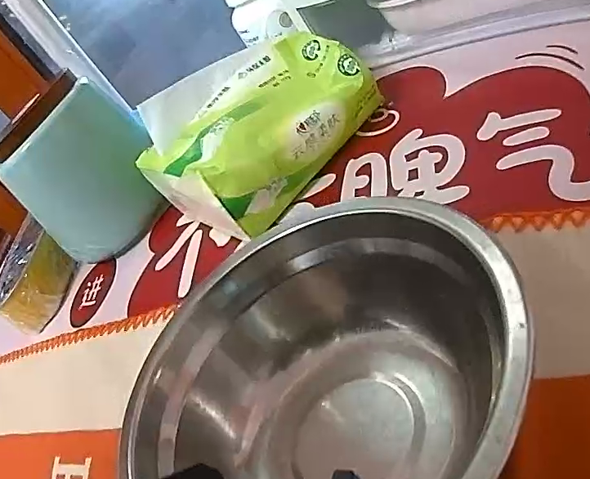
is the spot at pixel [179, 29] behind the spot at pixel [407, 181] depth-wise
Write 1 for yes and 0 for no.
1
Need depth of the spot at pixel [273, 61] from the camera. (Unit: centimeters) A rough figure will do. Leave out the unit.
31
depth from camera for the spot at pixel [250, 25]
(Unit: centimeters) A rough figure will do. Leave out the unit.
37
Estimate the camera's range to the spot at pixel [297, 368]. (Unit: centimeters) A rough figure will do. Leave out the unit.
20
